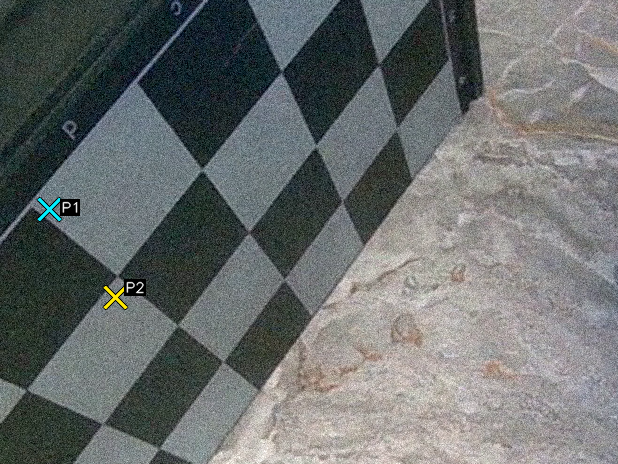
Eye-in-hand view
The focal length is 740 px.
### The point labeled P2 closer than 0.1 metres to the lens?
nope

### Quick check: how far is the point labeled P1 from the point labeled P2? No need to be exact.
I get 0.04 metres.

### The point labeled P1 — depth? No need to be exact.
0.19 metres.

